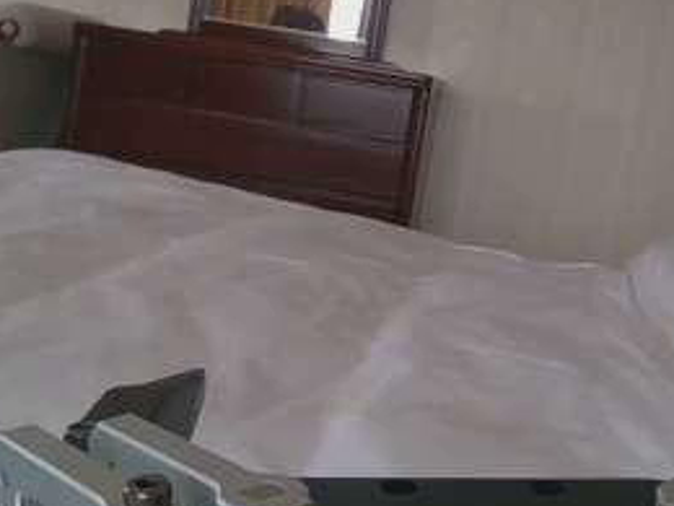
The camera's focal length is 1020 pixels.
**How far does pixel (491, 460) lie from the point of view of this shot? Reply in plain English.**
The camera's distance to pixel (491, 460) comes out to 628 millimetres.

**Out of pixel (639, 232) and pixel (120, 354), which one is the farther away? Reply in plain English.**
Of pixel (639, 232) and pixel (120, 354), the one farther from the camera is pixel (639, 232).

**Who's closer to the camera, pixel (162, 354) or pixel (511, 312)? Reply in plain English.**
For pixel (162, 354) versus pixel (511, 312), closer to the camera is pixel (162, 354).

**Does pixel (99, 297) lie beyond 500 millimetres of the camera?**
yes

